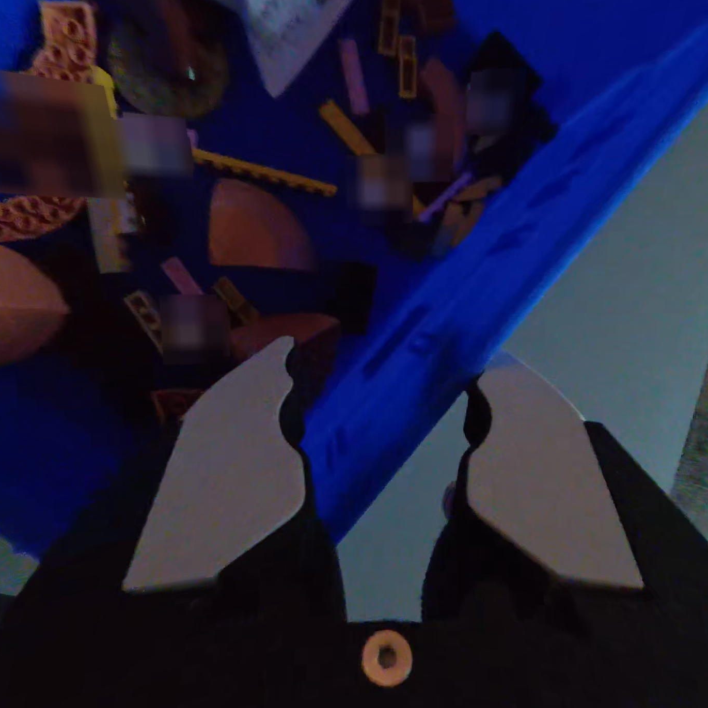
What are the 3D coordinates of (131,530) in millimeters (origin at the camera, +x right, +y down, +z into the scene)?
(-36, 29, 70)

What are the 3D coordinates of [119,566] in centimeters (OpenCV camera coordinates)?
(-3.5, 3.2, 6.5)

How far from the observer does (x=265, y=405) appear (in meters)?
0.096

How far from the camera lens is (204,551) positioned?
0.216 ft

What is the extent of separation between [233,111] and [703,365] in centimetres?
26.7

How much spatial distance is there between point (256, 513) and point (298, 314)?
131 millimetres

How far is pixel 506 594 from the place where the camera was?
56mm

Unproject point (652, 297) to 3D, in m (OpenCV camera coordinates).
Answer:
(0.158, -0.029, 0.206)

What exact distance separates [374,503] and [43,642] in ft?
0.548

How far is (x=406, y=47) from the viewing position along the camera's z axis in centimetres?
18.9

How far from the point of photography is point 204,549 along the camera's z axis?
0.066 meters

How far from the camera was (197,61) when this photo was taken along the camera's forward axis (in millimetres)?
186

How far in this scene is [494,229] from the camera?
0.165 m

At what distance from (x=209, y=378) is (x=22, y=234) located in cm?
9.3

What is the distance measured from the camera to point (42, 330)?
0.185m

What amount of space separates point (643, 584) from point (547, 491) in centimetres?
1.9

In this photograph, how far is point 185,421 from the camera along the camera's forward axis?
9.3 centimetres

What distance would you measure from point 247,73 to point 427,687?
8.95 inches
